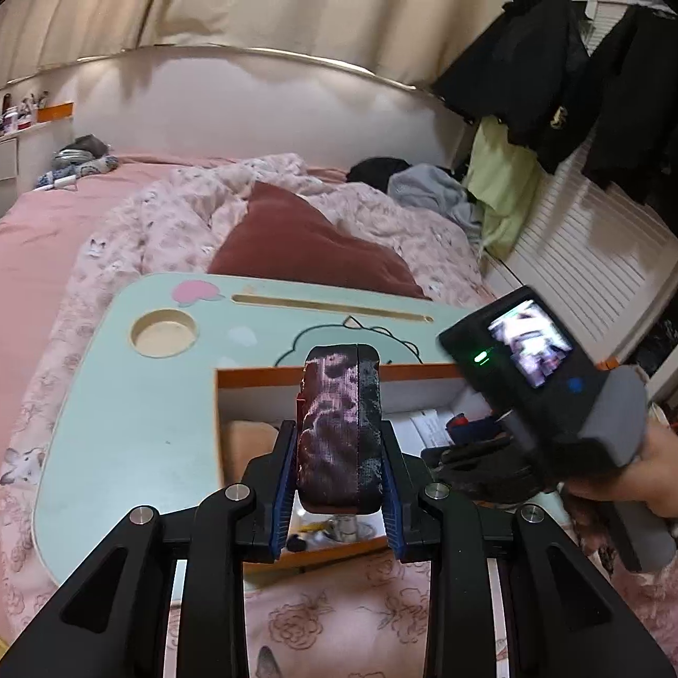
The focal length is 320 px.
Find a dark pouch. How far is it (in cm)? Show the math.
Position in the image: (339, 428)
Edge pixels: (297, 428), (380, 429)
Size in the image = sqrt((380 - 297)^2 + (429 - 428)^2) = 83 px
Actual size ≈ 2.7 cm
Depth = focal length * actual size / size in the image = 320 * 2.7 / 83 = 10.4 cm
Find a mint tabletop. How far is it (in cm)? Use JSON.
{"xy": [126, 418], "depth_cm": 22.6}
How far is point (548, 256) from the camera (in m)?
0.805
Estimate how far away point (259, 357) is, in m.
0.318
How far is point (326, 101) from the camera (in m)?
1.038
